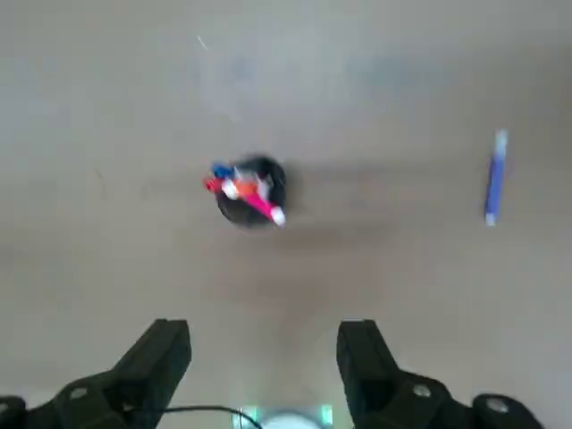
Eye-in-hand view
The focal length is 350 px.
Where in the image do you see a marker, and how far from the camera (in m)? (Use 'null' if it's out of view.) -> (494,176), 0.52 meters
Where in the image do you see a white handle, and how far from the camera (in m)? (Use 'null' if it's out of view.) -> null
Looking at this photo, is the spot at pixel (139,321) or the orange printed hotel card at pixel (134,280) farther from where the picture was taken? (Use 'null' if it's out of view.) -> null
